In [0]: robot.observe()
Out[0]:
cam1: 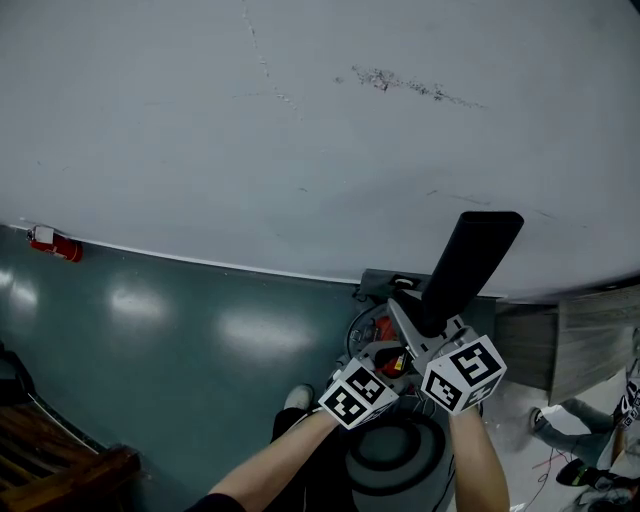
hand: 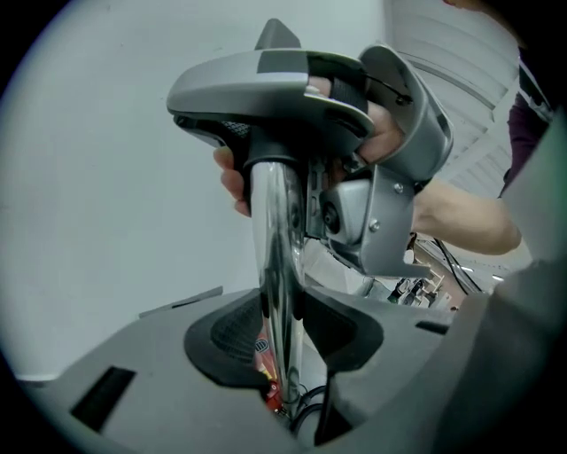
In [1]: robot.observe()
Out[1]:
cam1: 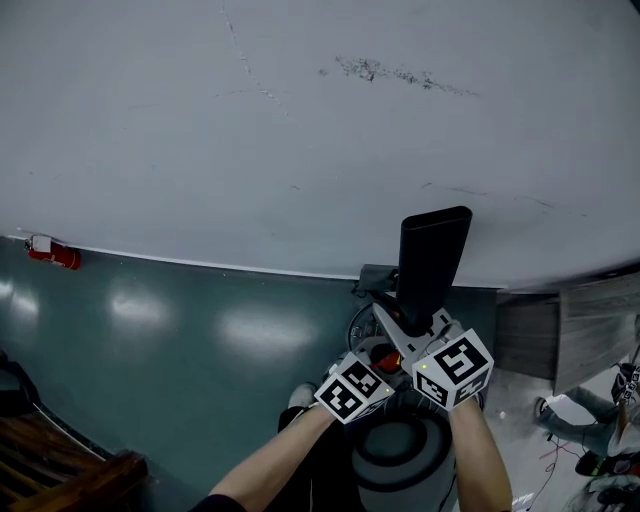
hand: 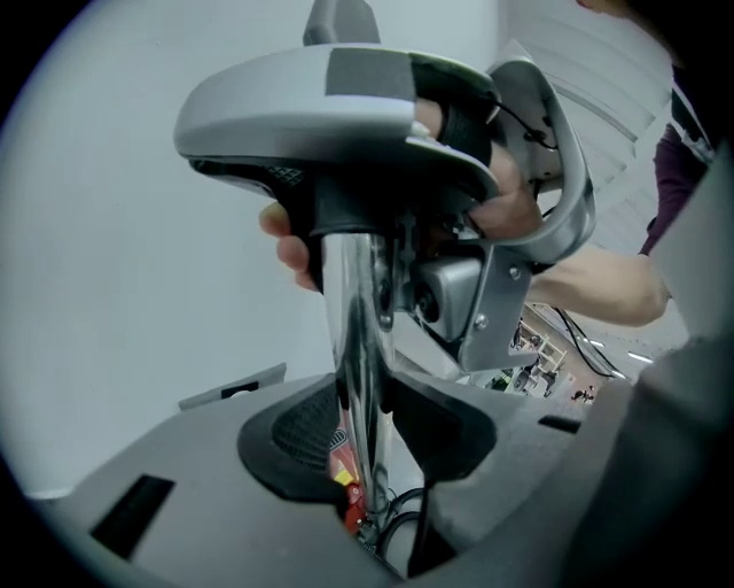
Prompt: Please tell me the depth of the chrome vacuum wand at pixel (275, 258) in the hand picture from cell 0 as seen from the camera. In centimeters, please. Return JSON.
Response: {"answer_cm": 7.6}

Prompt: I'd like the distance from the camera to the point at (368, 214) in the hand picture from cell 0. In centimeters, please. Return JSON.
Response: {"answer_cm": 7.1}

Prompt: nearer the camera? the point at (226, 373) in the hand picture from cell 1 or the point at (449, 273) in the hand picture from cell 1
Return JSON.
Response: {"answer": "point at (449, 273) in the hand picture from cell 1"}

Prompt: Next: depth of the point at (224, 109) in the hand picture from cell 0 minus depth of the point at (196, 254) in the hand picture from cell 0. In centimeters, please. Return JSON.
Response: {"answer_cm": -20.5}

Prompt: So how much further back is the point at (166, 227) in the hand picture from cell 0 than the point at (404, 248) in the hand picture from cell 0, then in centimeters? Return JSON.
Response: {"answer_cm": 11.8}

